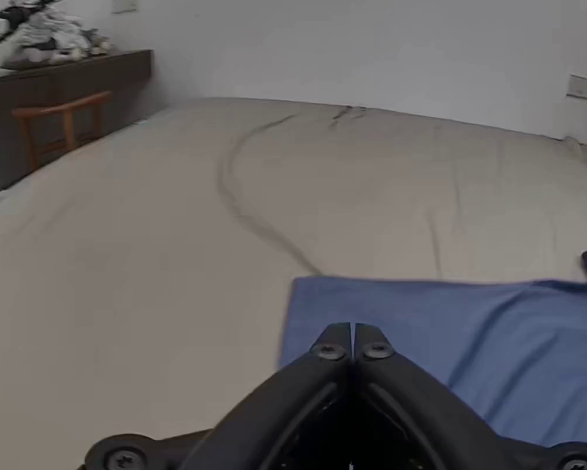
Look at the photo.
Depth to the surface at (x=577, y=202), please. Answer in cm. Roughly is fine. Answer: 60 cm
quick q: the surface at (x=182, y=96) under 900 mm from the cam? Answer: no
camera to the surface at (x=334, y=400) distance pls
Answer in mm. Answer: 83 mm
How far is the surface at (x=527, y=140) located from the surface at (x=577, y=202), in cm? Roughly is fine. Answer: 56 cm
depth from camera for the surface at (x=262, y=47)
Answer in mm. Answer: 1223 mm
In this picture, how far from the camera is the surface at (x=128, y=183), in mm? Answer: 678 mm
